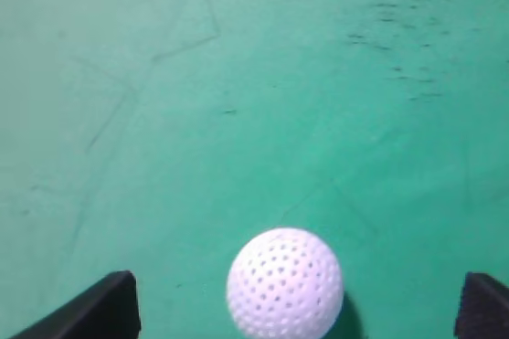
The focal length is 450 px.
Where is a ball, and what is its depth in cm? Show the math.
Location: (285, 282)
Endpoints: (227, 290), (343, 290)
Size in the image = 343 − 227 = 116 px
True size ≈ 3.8 cm
Distance from the camera = focal length × true size ÷ size in the image = 450 × 3.8 ÷ 116 = 14.7 cm
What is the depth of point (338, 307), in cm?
14.8
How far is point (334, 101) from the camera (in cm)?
19.4
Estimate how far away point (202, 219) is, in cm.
18.3
